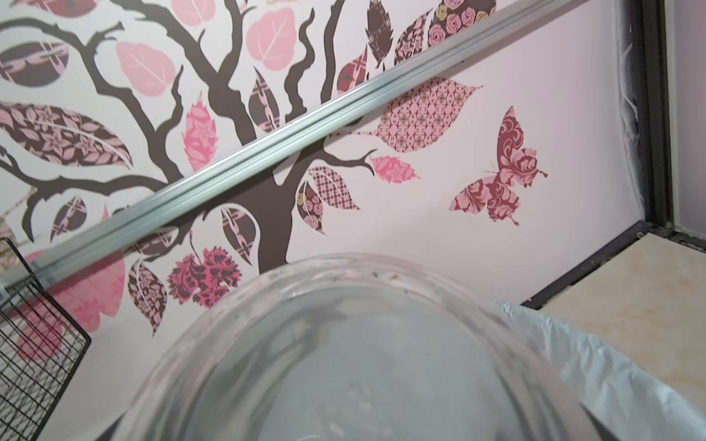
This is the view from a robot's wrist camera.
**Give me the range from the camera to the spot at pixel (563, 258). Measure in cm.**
Estimated at 63 cm.

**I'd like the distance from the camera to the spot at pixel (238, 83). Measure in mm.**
Somewhere near 373 mm.

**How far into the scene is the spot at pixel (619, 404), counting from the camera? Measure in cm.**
18 cm from the camera.

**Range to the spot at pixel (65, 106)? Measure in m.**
The spot at pixel (65, 106) sits about 0.33 m away.

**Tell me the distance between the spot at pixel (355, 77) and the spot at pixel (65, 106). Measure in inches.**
About 12 in apart.

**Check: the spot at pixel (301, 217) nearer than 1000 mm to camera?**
yep

